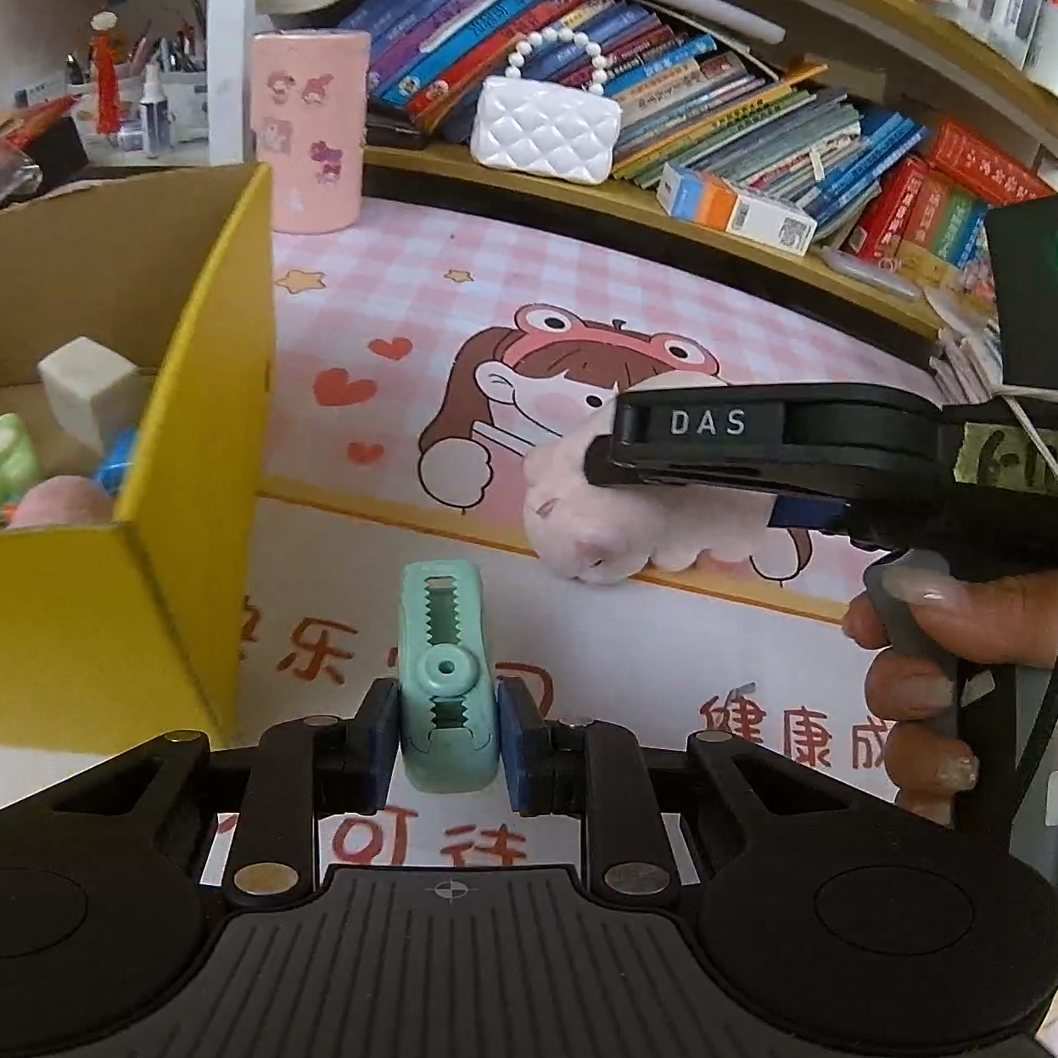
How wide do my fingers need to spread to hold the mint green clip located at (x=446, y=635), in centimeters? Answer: Approximately 2.1 centimeters.
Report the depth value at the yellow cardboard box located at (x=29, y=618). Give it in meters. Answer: 0.121 meters.
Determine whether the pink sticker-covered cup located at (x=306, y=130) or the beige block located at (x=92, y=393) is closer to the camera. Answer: It's the beige block.
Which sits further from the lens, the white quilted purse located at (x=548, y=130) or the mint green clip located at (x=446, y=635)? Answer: The white quilted purse is the farther one.
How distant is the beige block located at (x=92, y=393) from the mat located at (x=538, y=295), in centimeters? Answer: Just about 31.3 centimeters.
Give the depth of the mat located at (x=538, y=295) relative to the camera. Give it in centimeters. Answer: 43.4 centimeters or so.
